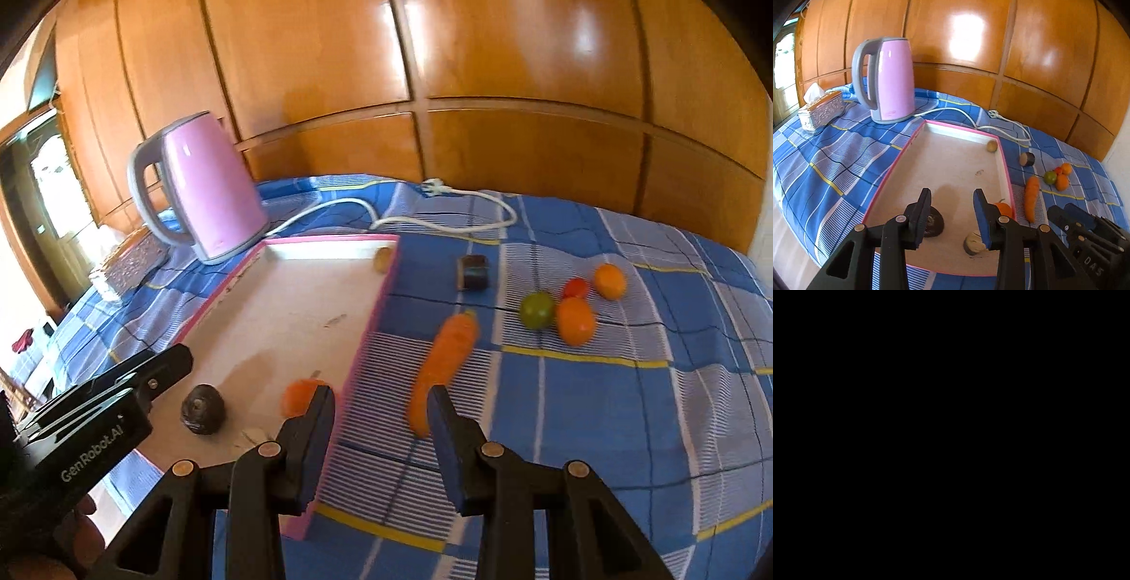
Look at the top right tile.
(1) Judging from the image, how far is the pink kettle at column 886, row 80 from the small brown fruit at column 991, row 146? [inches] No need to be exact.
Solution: It's about 12in.
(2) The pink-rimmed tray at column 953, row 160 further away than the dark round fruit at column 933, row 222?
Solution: yep
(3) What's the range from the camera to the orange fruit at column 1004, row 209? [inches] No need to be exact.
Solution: The orange fruit at column 1004, row 209 sits about 6in away.
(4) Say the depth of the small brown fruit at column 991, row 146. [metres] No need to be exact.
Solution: 0.32m or so.
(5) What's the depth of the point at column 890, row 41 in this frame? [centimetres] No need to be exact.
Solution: 25cm or so.
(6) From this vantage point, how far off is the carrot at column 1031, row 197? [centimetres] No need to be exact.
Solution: I'd estimate 21cm.
